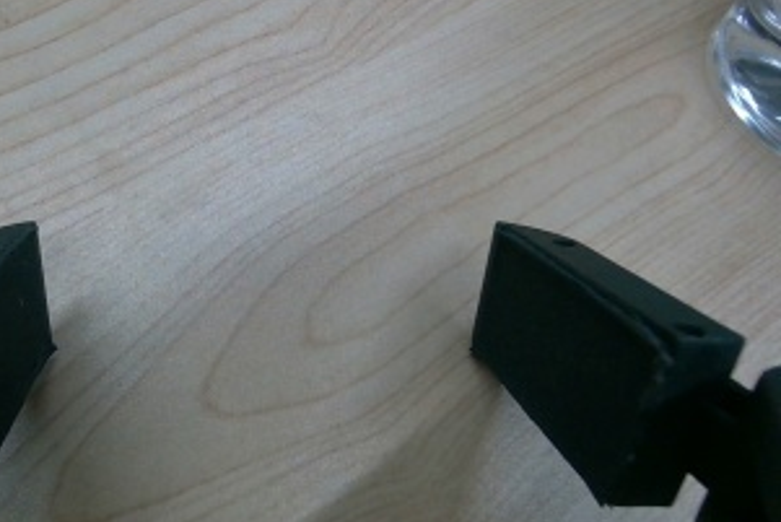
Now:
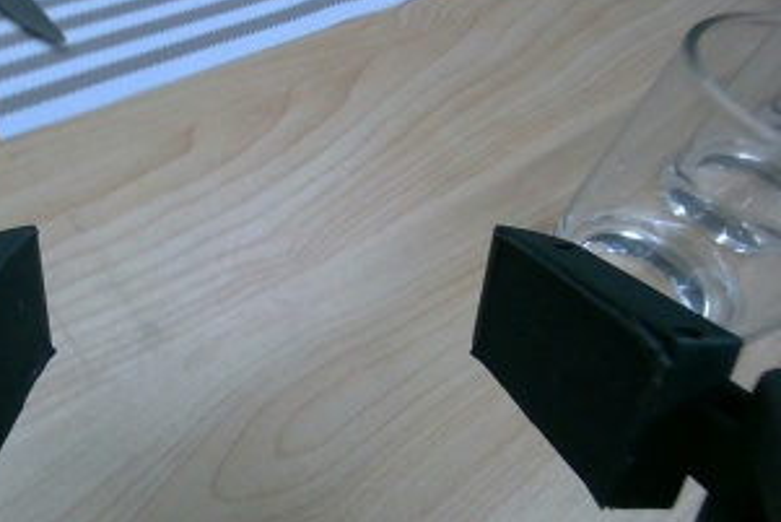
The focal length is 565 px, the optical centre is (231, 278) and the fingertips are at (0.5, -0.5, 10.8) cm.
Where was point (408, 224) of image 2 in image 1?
out of view
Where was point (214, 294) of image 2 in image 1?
[209, 108]
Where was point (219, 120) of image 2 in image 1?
out of view
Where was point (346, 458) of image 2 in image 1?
[414, 347]
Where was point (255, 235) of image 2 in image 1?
[272, 19]
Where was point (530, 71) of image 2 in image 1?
out of view
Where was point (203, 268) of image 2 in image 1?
[193, 72]
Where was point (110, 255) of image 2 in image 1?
[53, 56]
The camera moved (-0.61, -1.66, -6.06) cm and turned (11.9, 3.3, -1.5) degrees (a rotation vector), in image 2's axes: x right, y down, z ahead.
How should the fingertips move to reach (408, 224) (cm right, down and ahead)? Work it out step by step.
In image 1: out of view, so can't triangulate
Depth by eye ≈ 21.4 cm
Right of the camera = (x − centre x) × depth ÷ focal length = (408 − 231) × 21.4 ÷ 565 = 6.7 cm
Down from the camera = (y − centre y) × depth ÷ focal length = (224 − 278) × 21.4 ÷ 565 = -2.0 cm
Offset = (right, down, depth) − fingertips = (6.7, -2.0, 21.4) − (0.5, -0.5, 10.8) = (6.2, -1.5, 10.6) cm
Between the fingers? no
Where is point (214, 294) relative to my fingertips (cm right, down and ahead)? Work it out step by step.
In image 1: (209, 108)
Lens distortion: small
Without the rotation = (209, 108) rotated by (-11.9, -3.3, 1.5) degrees = (180, 229)
Parallax in y = 229 − 294 = -65 px
Pixels from centre = 229 − 278 = -49 px
Depth = (focal length × move down − pixels from centre × move ahead) ÷ parallax = (565 × (-1.66) − (-49) × (-6.06)) ÷ (-65) = (-937.9 − 296.94) ÷ (-65) = -1234.84 ÷ (-65) = 19.0 cm
Right of the camera = (x − centre x) × depth ÷ focal length = (214 − 231) × 19.0 ÷ 565 = -0.6 cm
Down from the camera = (y − centre y) × depth ÷ focal length = (294 − 278) × 19.0 ÷ 565 = 0.5 cm
Offset = (right, down, depth) − fingertips = (-0.6, 0.5, 19.0) − (0.5, -0.5, 10.8) = (-1.1, 1.0, 8.2) cm
Between the fingers? no
